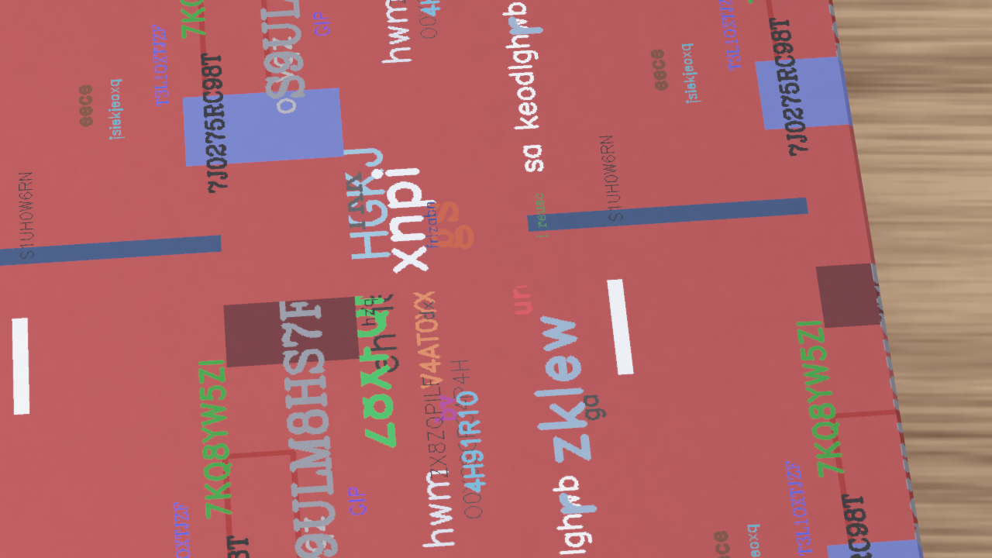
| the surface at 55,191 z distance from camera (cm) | 74.8 |
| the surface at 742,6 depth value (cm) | 77.3 |
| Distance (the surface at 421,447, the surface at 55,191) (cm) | 8.3 |
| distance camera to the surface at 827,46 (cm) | 76.8 |
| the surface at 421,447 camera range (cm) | 71.8 |
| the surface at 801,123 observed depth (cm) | 75.7 |
